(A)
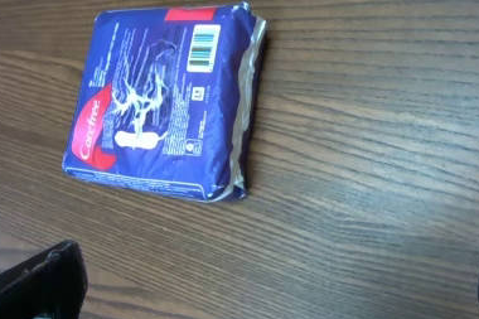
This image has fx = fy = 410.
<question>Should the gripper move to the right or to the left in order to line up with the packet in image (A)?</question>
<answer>left</answer>
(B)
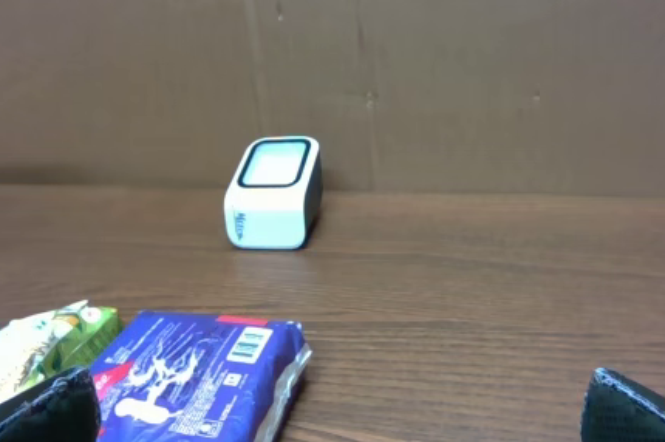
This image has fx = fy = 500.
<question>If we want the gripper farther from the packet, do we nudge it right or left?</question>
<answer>right</answer>
